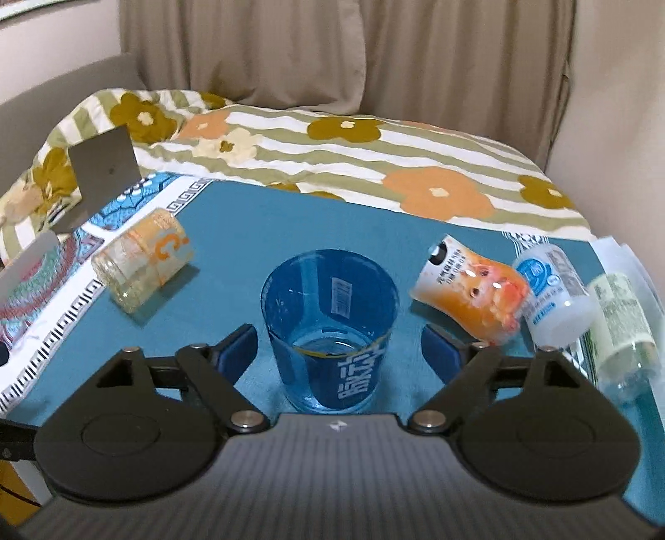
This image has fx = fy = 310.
**Question:** Depth order question: does the orange bottle at [474, 287] come after the surface at [265, 28] going away from the camera? (Y/N)
**Answer:** N.

**Question:** Of the two, the surface at [521, 372] and the white-blue bottle at [555, 287], which is closest to the camera?
**Answer:** The surface at [521, 372] and the white-blue bottle at [555, 287] differ in depth, and the closer of them is the surface at [521, 372].

**Question:** Using depth, how far is the orange bottle at [474, 287] from the white-blue bottle at [555, 287] (meters)?
**Answer:** A straight line from the orange bottle at [474, 287] to the white-blue bottle at [555, 287] would be 0.072 meters long.

**Question:** Give me the range from the camera to the surface at [333, 160]. Give it in meters.
**Answer:** From where the picture was taken, the surface at [333, 160] is about 0.869 meters away.

**Question:** Report the depth value at the surface at [453, 299]. Give it in meters.
**Answer:** The surface at [453, 299] sits 0.208 meters from the camera.

**Question:** Estimate depth: the surface at [378, 168]. Give it in meters.
**Answer:** The z-distance from the camera to the surface at [378, 168] is 0.842 meters.

**Question:** Depth of the surface at [349, 248] from the viewer (meters)?
**Answer:** Looking through the camera, the surface at [349, 248] is about 0.304 meters away.

**Question:** Please report the distance between the lens and the surface at [323, 217]. Give it in meters.
**Answer:** The photo places the surface at [323, 217] at a depth of 0.345 meters.

